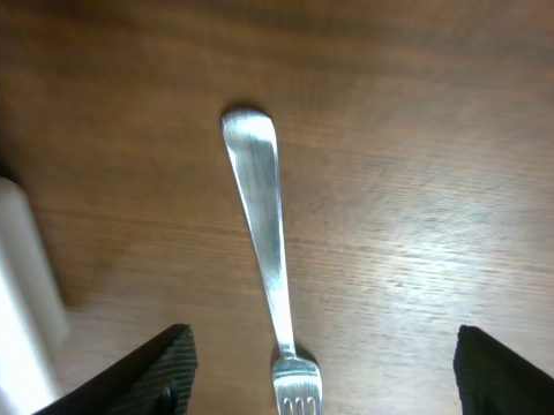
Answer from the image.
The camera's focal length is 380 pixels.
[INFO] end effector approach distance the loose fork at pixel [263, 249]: 6.9 cm
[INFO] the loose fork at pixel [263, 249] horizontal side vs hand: left
